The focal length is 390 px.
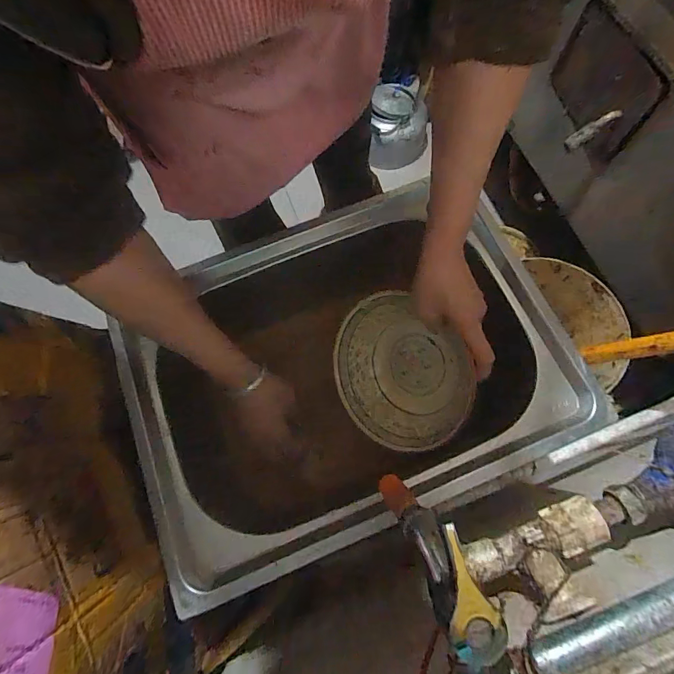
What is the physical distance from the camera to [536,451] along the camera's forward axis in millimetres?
398

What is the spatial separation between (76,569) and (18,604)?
49 mm

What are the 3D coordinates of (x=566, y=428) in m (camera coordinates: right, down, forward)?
(0.238, 0.094, 0.404)

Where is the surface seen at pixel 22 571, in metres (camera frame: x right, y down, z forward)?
(-0.190, 0.142, 0.236)

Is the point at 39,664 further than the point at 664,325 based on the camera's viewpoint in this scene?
No

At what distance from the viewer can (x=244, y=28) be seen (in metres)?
0.261

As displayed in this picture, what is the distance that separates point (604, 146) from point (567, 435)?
59.8 cm

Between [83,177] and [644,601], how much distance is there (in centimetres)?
47.0

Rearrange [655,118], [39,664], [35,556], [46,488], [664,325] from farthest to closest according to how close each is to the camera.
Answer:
[664,325] → [655,118] → [46,488] → [35,556] → [39,664]

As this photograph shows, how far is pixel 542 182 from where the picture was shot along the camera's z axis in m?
0.896

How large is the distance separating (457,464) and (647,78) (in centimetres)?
67.6

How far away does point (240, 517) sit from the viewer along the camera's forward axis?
51.2 centimetres

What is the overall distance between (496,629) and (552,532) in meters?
0.158

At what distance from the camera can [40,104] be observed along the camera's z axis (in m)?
0.256

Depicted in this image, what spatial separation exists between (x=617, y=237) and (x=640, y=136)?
0.231 metres

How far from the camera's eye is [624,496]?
12.90 inches

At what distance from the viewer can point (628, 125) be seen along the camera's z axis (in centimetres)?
65.9

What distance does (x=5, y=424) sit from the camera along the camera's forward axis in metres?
0.282

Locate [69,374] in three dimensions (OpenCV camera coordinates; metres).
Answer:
(-0.259, 0.036, 0.378)

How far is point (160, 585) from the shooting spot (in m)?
0.359

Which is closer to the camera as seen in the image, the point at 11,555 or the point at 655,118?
the point at 11,555

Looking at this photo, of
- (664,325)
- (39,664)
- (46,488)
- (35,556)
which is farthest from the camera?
(664,325)

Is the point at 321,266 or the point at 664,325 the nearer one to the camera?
the point at 321,266
